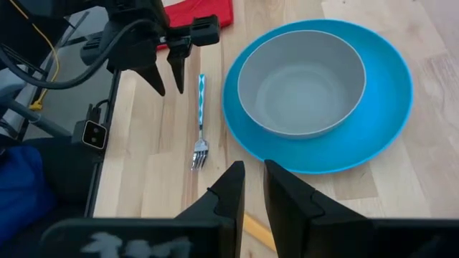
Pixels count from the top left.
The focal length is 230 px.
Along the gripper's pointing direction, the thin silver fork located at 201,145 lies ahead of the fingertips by 23.7 cm.
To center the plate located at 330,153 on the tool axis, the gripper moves 11.8 cm right and 7.7 cm down.
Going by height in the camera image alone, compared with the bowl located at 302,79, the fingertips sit lower.
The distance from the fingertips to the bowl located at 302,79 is 28.3 cm.
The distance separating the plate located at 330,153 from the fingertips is 22.3 cm.
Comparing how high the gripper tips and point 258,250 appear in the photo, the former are higher.
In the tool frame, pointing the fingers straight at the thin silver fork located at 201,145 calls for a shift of 5.6 cm left and 9.5 cm down.
